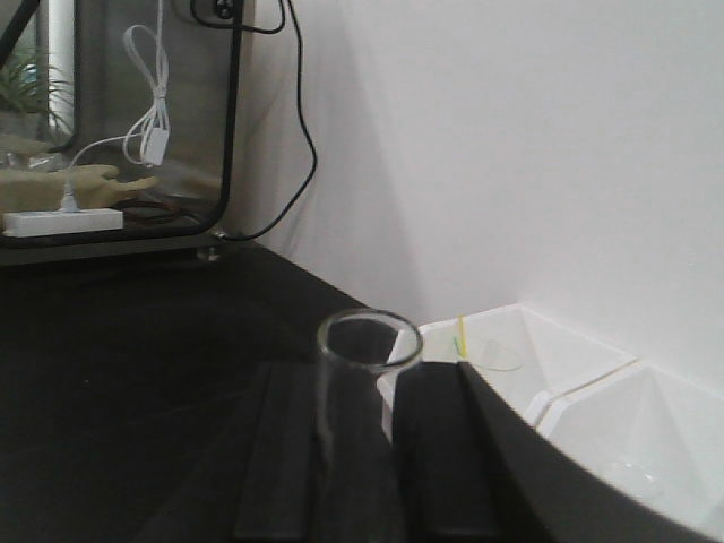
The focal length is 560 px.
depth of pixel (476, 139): 76.1 cm
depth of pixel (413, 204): 85.3 cm
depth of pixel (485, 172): 75.4 cm
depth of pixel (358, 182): 93.9 cm
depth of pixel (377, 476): 8.8 cm
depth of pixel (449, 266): 81.0 cm
